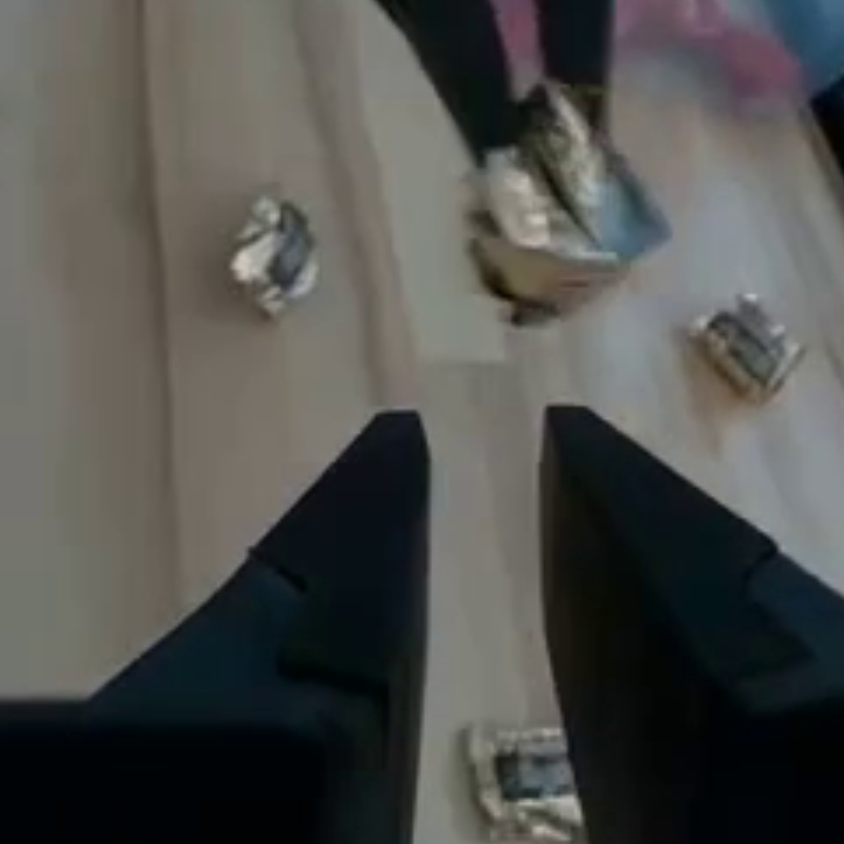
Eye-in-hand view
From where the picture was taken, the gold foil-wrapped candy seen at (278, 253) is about 38.0 centimetres away.
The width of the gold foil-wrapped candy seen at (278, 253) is 3.2 centimetres.
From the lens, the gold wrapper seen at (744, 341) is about 47.2 centimetres away.
